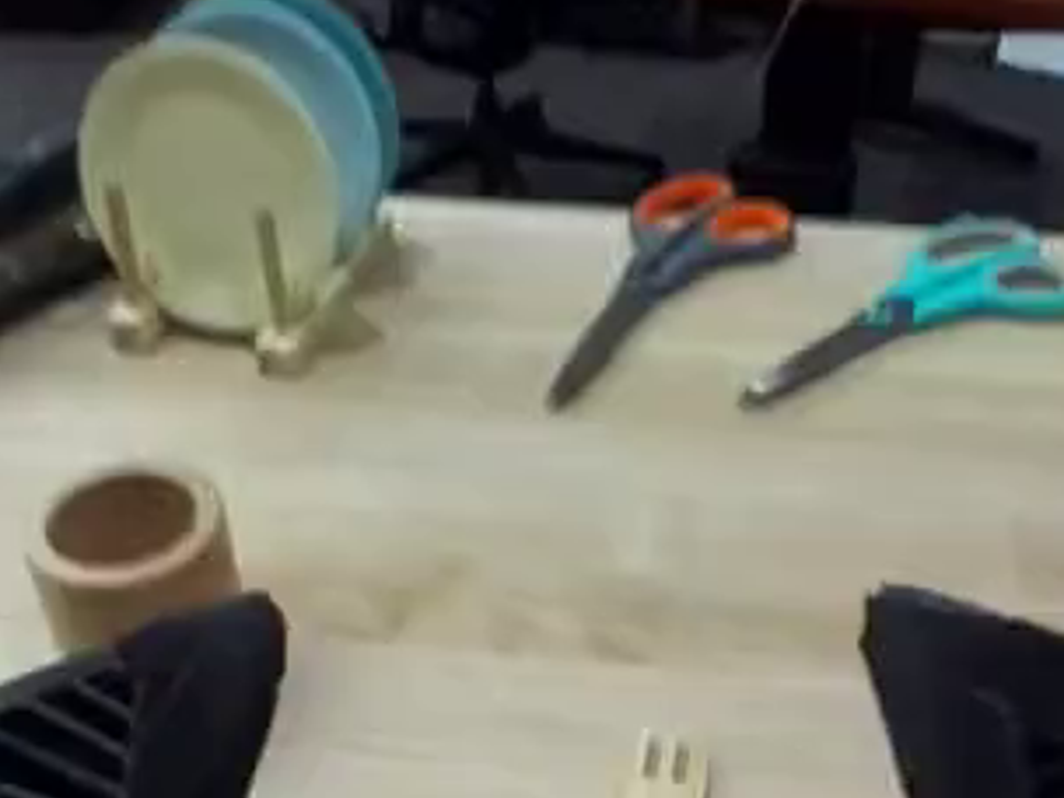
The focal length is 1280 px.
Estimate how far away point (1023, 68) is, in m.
2.898
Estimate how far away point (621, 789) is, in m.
0.380
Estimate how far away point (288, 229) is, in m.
0.521
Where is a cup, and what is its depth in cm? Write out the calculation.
Pixel: (173, 565)
Edge pixels: (36, 583), (223, 513)
Size in the image = √((223 - 36)² + (583 - 513)²) = 200 px
Actual size ≈ 5.5 cm
Depth = focal length × actual size / size in the image = 1280 × 5.5 / 200 = 35.2 cm
